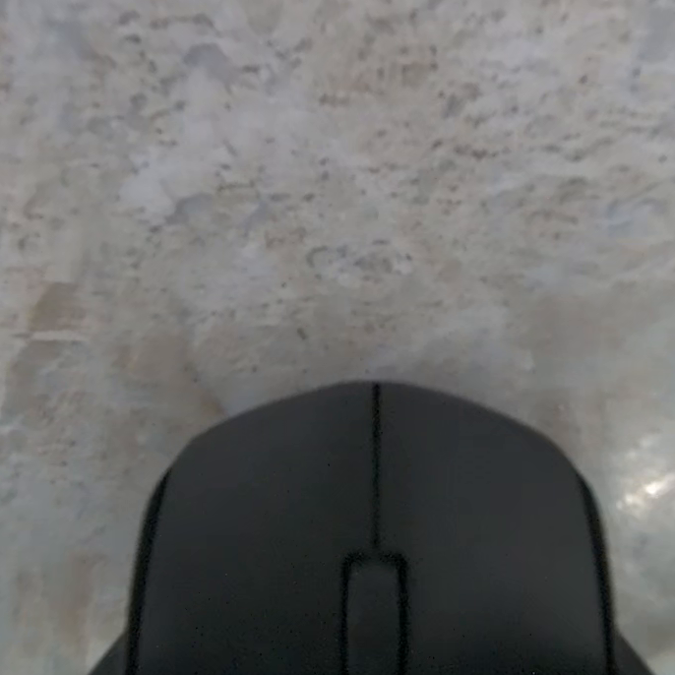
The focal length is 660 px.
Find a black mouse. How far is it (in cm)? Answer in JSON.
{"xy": [358, 628], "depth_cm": 6.9}
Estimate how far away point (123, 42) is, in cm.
8.5
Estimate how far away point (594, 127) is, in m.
0.084
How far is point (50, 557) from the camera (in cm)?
10.2
